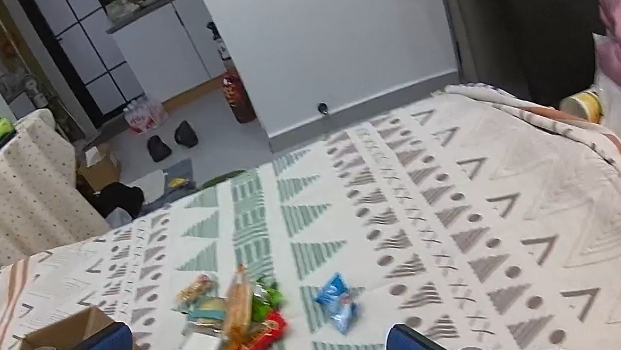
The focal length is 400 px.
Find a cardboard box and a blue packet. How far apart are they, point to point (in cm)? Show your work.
Cardboard box: at (65, 334), depth ≈ 46.7 cm
Blue packet: at (336, 298), depth ≈ 40.9 cm
Difference across the image ≈ 34.3 cm
Depth difference = 46.7 − 40.9 = 5.8 cm
Total distance = √(difference across the image² + depth difference²) = √(34.3² + 5.8²) = 34.8 cm
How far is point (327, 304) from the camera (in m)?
0.42
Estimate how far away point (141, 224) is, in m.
0.76
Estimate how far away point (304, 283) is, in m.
0.48
